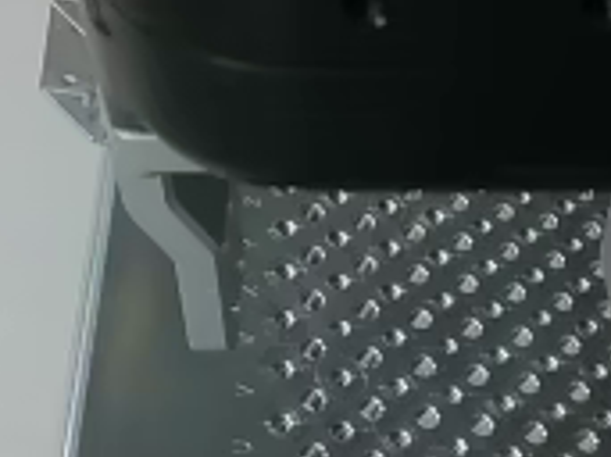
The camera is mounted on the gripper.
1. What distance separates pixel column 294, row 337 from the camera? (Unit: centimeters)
36.5 cm
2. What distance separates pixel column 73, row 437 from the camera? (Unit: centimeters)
32.4 cm
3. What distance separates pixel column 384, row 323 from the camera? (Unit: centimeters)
37.9 cm
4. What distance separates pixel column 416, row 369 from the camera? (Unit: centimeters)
37.5 cm
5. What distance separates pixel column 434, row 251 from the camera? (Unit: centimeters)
40.8 cm
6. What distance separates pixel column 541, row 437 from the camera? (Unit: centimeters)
37.3 cm
